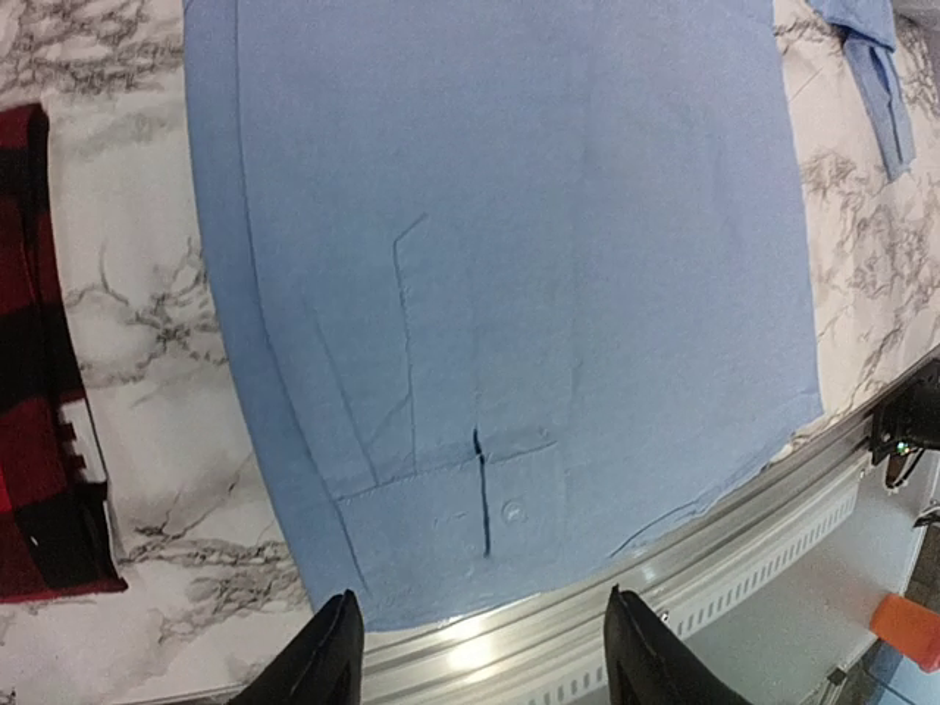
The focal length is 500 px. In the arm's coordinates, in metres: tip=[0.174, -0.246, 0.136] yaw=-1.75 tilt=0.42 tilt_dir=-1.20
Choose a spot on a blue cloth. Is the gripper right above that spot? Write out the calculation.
Blue cloth: at (507, 260)
Going straight down, the gripper lands at: (380, 431)
Gap right in the image ≈ 0.061 m
Gap up in the image ≈ 0.070 m
Image right, in the arm's axes = (cos(yaw), sin(yaw)) = (cos(-1.75), sin(-1.75)) = (-0.178, -0.984)
Image up, in the arm's axes = (-sin(yaw), cos(yaw)) = (0.984, -0.178)
Move = gap right × image right + gap up × image up = 0.061 × (-0.178, -0.984) + 0.070 × (0.984, -0.178) = (0.058, -0.072) m
Goal = tip + move = (0.174, -0.246) + (0.058, -0.072) = (0.232, -0.318) m
Length of the move = √(0.058² + (-0.072)²) = 0.092 m
Lined up (within 0.02 m)? 0.092 ≥ 0.02, so no
